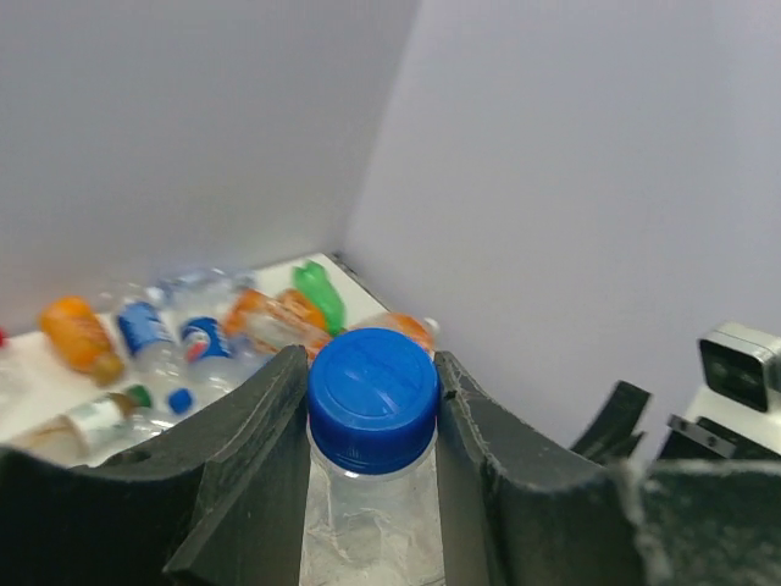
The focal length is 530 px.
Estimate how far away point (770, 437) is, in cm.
28.9
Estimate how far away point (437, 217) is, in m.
0.928
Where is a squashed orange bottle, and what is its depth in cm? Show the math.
Position in the image: (71, 326)
Edges: (55, 302), (111, 382)
Span in the image = √((111 − 55)² + (382 − 302)²) = 98 px
Actual span ≈ 12.2 cm
Distance = focal length × actual span ÷ span in the image = 530 × 12.2 ÷ 98 = 66.0 cm
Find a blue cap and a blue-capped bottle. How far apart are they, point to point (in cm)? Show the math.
Blue cap: at (372, 393), depth ≈ 11.4 cm
Blue-capped bottle: at (154, 350), depth ≈ 68.4 cm
Gap across the image ≈ 30.6 cm
Depth gap = 68.4 − 11.4 = 57.0 cm
Total distance = √(gap across the image² + depth gap²) = √(30.6² + 57.0²) = 64.7 cm
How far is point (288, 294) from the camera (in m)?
0.837
